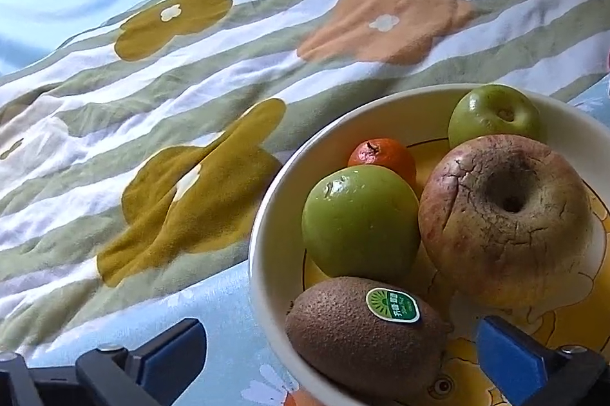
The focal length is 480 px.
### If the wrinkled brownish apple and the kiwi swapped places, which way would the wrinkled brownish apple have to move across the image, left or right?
left

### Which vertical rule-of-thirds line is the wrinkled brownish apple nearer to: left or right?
right

